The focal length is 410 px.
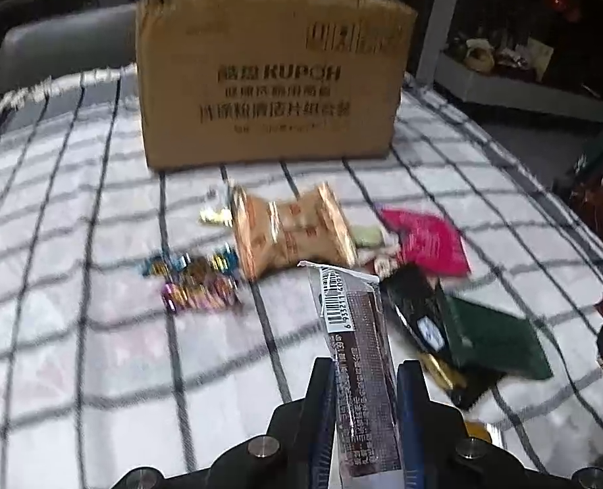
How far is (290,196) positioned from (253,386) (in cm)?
17.8

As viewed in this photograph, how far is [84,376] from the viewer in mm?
203

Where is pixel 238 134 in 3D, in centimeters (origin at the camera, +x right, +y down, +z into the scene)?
(-5.7, -9.7, 34.8)

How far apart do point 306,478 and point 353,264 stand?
0.692 ft

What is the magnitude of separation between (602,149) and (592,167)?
36mm

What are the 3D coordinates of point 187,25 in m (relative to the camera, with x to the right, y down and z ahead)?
(-0.094, -0.168, 0.272)

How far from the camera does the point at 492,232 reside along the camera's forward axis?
1.068 ft

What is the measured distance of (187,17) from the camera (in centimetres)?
26.8

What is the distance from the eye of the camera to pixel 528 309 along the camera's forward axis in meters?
0.259

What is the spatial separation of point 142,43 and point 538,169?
2283mm

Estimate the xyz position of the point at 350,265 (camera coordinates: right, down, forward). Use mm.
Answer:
(33, 14, 275)

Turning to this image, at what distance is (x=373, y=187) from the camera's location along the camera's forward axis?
1.190 feet

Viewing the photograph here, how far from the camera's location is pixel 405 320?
0.222 m

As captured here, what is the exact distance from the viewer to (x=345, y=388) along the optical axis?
0.114 meters

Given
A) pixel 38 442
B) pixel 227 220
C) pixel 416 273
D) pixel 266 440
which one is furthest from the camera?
pixel 227 220

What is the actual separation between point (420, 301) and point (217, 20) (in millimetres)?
253

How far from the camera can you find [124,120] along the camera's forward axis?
0.447 meters

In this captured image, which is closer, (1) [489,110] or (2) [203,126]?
(2) [203,126]

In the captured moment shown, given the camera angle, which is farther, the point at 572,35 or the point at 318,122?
the point at 572,35

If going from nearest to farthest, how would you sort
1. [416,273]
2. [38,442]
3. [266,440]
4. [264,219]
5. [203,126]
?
[266,440] < [38,442] < [416,273] < [264,219] < [203,126]

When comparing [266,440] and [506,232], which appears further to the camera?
[506,232]

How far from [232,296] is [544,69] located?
109.36 inches

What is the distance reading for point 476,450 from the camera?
0.227 feet
